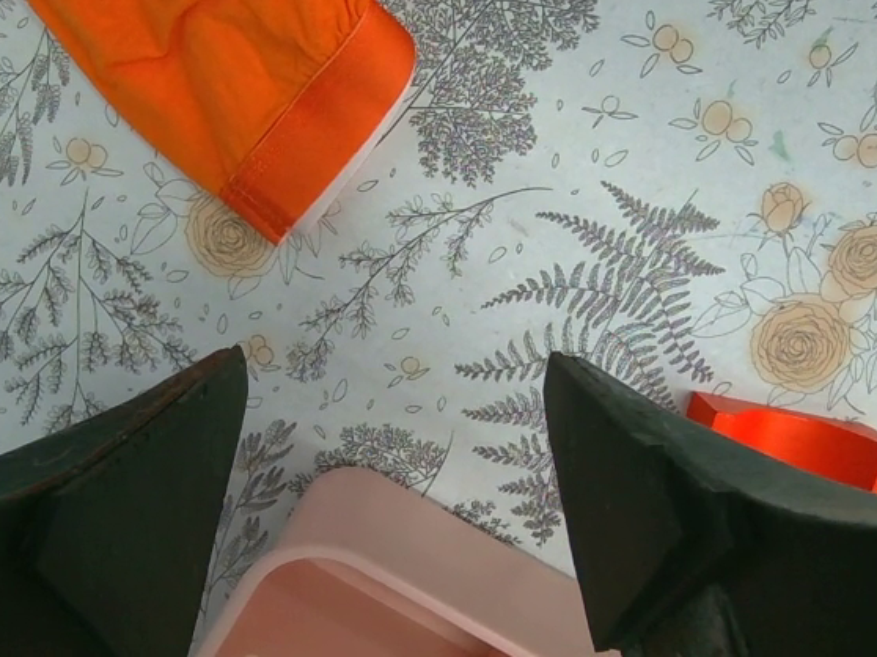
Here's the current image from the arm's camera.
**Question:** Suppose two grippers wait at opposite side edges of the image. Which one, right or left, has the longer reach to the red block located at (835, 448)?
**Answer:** Left.

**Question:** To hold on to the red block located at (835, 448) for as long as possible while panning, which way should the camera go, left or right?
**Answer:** Right.

